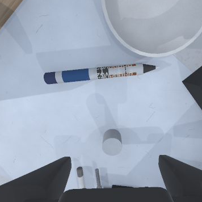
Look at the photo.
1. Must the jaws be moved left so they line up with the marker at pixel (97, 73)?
yes
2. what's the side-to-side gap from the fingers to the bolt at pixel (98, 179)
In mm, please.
My estimate is 22mm to the left.
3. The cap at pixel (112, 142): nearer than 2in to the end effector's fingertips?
yes
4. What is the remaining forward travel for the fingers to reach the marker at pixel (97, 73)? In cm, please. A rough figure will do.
About 3cm.
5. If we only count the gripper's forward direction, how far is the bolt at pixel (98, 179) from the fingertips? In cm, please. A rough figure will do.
About 5cm, forward only.
